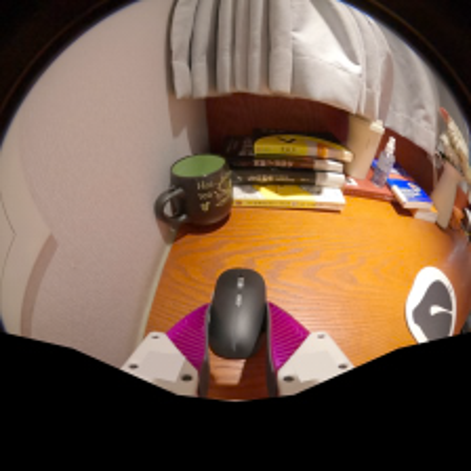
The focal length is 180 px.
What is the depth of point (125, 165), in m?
0.151
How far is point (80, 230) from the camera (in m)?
0.102
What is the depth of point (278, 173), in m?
0.311
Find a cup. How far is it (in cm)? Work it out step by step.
Location: (200, 192)
Edges: (165, 191), (231, 187)
Apparent size = √((231 - 165)² + (191 - 187)²) = 66 px
Real size ≈ 8.9 cm
Distance = focal length × real size / apparent size = 180 × 8.9 / 66 = 24.3 cm
